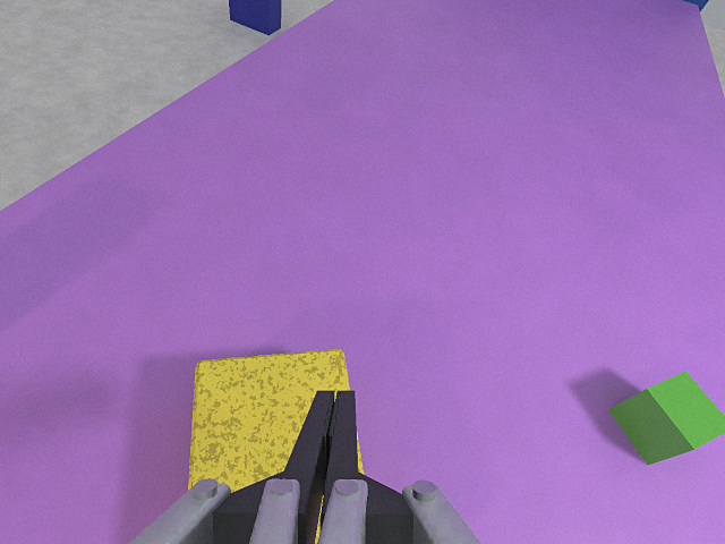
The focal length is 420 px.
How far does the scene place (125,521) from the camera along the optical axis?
0.186 metres

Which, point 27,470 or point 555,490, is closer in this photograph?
point 27,470

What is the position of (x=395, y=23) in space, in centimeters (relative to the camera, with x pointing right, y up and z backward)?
(4.5, 33.3, -56.0)

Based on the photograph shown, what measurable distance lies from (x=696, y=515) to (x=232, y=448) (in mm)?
253

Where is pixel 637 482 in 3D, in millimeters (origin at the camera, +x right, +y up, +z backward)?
(156, -119, -236)

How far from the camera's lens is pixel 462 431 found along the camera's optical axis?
0.237 meters

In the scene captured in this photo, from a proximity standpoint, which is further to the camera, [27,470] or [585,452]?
[585,452]

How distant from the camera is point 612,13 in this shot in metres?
0.746

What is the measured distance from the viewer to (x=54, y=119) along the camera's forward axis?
1.407 metres

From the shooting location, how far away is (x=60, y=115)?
4.675ft

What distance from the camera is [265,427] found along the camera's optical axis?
18.8cm

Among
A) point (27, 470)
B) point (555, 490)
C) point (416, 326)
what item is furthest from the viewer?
point (416, 326)

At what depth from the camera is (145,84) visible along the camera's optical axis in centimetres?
161.1

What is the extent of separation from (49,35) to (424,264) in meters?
2.143

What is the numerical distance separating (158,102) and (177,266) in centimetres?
156.9

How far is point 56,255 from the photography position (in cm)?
26.0

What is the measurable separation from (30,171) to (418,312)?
1.456 metres
